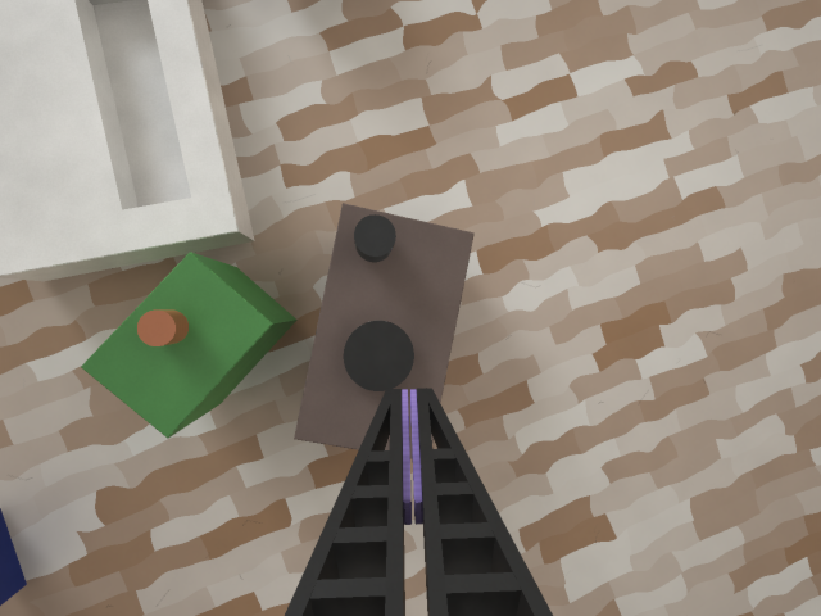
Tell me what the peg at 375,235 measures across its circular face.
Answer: 0.6 inches
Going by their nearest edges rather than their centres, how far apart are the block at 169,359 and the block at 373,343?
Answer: 0.7 inches
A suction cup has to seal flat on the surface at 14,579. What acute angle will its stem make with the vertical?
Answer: 90 degrees
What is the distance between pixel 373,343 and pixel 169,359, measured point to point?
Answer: 3.3 inches
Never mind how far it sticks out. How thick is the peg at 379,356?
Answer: 1.2 inches
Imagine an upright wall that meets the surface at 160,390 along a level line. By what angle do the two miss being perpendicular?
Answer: 0 degrees
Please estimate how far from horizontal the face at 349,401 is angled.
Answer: 0 degrees
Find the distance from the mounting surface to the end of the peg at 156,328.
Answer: 0.5 inches
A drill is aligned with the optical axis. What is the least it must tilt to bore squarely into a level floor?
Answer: 6 degrees
